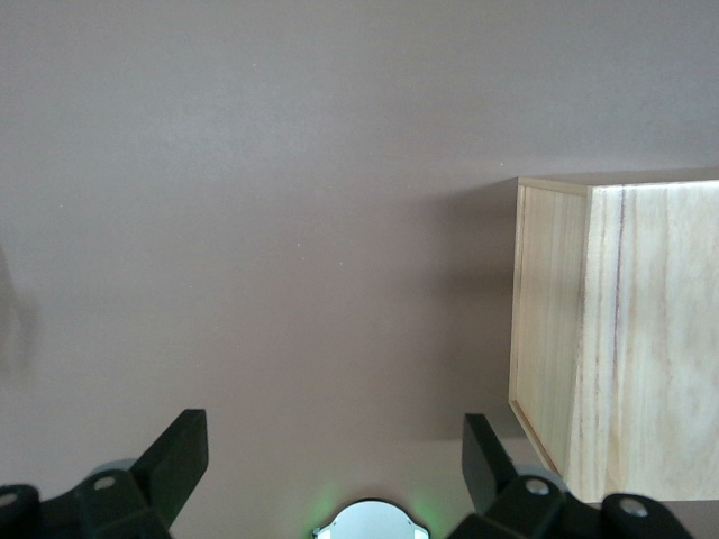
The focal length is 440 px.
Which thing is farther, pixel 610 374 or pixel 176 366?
pixel 176 366

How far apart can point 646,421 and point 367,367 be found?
1.191 ft

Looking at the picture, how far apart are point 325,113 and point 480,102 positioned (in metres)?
0.208

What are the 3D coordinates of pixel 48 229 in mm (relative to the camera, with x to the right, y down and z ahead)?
(-460, -65, 631)

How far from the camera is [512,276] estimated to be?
0.633m

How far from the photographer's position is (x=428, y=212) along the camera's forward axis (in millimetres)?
614

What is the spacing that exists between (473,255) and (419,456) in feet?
1.113

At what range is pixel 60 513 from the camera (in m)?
0.100

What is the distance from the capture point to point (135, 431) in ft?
2.314

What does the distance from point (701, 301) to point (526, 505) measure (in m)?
0.434

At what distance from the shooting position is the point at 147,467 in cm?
11.6

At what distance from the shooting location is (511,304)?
2.108 feet

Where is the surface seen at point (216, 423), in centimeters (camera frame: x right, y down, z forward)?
(-23.7, 24.1, 69.9)

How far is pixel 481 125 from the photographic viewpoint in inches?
23.04

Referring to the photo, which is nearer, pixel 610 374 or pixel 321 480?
pixel 610 374

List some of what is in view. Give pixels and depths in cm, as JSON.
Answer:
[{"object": "box", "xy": [629, 336], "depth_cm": 43.0}]

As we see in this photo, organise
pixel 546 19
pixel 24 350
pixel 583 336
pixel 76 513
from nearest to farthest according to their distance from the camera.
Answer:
pixel 76 513 < pixel 583 336 < pixel 546 19 < pixel 24 350

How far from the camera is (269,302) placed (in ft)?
2.132
